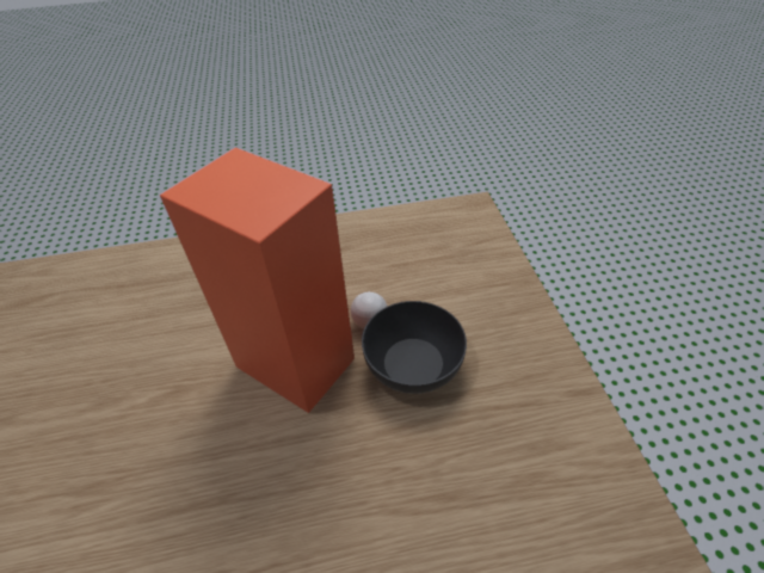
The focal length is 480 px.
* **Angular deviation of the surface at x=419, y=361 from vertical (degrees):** 90
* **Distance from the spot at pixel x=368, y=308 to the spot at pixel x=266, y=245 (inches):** 9
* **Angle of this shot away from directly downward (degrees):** 44
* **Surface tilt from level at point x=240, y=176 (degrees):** 0
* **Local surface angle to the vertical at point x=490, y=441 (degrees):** 90
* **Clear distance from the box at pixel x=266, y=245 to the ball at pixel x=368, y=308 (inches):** 1
